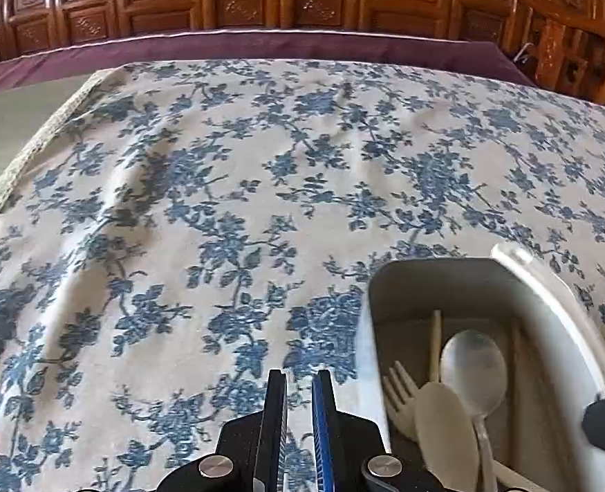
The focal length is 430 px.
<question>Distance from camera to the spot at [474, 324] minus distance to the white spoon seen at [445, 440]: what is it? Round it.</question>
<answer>Along the depth axis, the spot at [474, 324] lies beyond the white spoon seen at [445, 440] by 7 centimetres.</answer>
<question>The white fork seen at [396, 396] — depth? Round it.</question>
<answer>The depth of the white fork seen at [396, 396] is 19 centimetres.</answer>
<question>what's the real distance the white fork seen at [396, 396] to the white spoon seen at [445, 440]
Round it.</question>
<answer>Measured point to point, the white fork seen at [396, 396] and the white spoon seen at [445, 440] are 3 centimetres apart.</answer>
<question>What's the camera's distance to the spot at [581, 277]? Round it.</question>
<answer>The spot at [581, 277] lies at roughly 29 centimetres from the camera.</answer>
